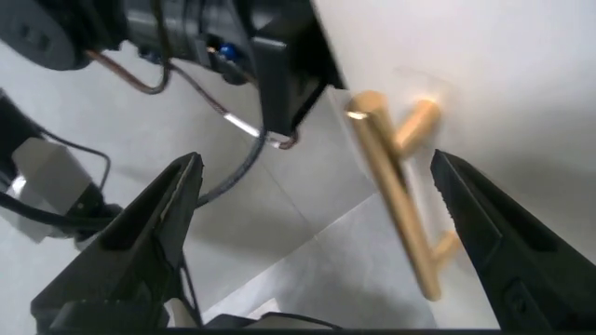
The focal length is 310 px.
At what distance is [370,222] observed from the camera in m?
0.879

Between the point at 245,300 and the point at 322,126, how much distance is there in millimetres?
619

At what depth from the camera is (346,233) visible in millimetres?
903

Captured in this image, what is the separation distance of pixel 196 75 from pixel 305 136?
28.9cm

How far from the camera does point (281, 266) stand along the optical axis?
0.971 meters

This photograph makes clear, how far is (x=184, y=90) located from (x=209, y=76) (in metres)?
0.054

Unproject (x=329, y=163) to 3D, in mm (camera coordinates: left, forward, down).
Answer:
(-87, 820, -8)

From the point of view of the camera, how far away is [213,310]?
0.980m

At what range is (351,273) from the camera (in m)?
0.828

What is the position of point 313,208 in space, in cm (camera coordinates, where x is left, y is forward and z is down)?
(-4.8, 89.0, 12.4)

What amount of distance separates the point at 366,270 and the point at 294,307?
0.242 m

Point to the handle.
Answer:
(396, 209)

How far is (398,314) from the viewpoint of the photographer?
27.68 inches

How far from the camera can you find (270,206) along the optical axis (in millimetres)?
826

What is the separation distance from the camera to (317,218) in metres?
0.917
